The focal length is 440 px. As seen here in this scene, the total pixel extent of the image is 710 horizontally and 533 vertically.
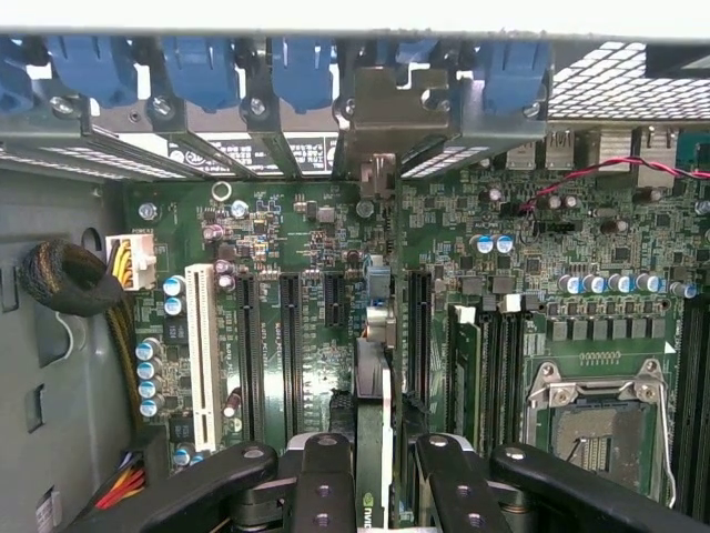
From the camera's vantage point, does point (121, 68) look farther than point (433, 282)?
No

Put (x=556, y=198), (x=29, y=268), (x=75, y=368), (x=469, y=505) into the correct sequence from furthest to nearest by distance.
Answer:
1. (x=556, y=198)
2. (x=75, y=368)
3. (x=29, y=268)
4. (x=469, y=505)

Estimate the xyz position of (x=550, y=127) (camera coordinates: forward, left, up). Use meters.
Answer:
(0.182, -0.083, 0.061)

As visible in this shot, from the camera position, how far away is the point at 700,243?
0.220 meters

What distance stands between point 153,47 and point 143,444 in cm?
17.3

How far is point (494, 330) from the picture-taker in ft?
0.705

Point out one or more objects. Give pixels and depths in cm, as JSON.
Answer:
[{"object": "green motherboard", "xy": [300, 221], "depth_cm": 20.6}, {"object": "silver bracket", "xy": [389, 111], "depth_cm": 9.1}, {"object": "blue latches", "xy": [201, 68], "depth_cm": 7.9}, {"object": "gpu", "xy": [373, 382], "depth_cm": 12.9}]

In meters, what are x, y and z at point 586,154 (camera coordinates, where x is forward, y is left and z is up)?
(0.192, -0.103, 0.052)

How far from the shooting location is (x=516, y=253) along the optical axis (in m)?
0.214

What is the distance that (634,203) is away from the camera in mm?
215

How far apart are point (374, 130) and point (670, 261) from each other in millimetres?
204

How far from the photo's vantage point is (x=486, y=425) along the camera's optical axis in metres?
0.222

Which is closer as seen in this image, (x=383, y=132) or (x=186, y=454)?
(x=383, y=132)

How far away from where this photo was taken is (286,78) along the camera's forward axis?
0.082 m

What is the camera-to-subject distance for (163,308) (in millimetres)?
205

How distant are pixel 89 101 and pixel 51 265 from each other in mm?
74

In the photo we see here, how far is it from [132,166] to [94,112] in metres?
0.058

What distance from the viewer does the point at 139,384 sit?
0.678ft
